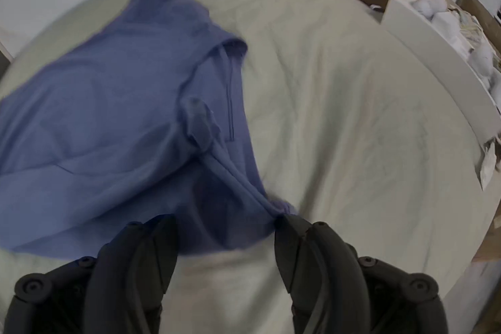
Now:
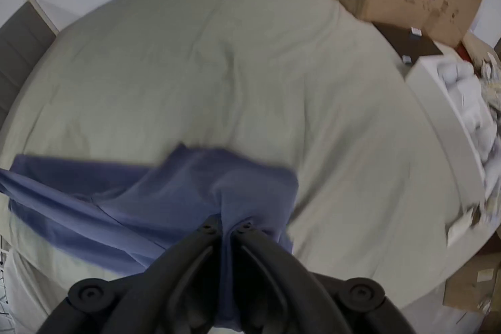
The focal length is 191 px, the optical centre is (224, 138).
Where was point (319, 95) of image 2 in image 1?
[292, 39]
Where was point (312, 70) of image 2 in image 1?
[277, 19]
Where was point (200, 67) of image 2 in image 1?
[141, 40]
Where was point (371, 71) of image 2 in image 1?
[343, 16]
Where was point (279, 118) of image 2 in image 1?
[247, 69]
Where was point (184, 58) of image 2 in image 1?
[123, 37]
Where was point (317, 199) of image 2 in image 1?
[332, 163]
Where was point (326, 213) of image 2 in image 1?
[351, 180]
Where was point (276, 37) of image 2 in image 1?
out of view
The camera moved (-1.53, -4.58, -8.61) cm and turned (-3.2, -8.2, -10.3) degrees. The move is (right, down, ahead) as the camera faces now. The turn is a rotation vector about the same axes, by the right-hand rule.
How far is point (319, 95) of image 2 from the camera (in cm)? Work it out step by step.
In image 1: (292, 39)
Lens distortion: too large to triangulate
Estimated depth ≈ 26.8 cm
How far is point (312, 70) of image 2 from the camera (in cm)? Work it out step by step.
In image 1: (277, 19)
Lens distortion: too large to triangulate
Estimated depth ≈ 29.3 cm
